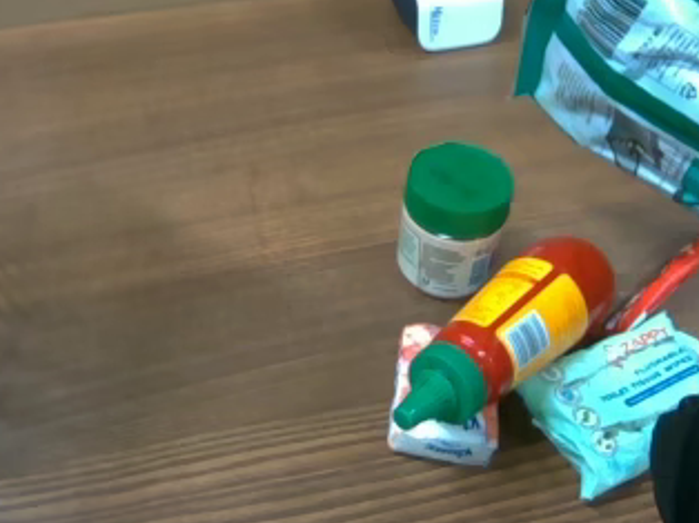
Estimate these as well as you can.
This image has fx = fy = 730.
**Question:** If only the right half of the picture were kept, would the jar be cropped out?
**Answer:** no

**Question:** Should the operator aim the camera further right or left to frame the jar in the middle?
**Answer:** right

